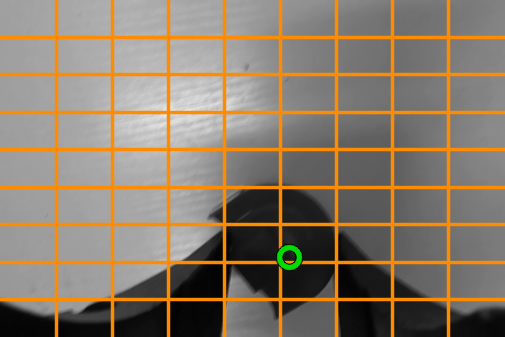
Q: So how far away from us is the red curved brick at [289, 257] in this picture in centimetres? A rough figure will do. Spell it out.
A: Fourteen centimetres
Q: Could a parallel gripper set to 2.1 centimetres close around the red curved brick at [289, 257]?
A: No
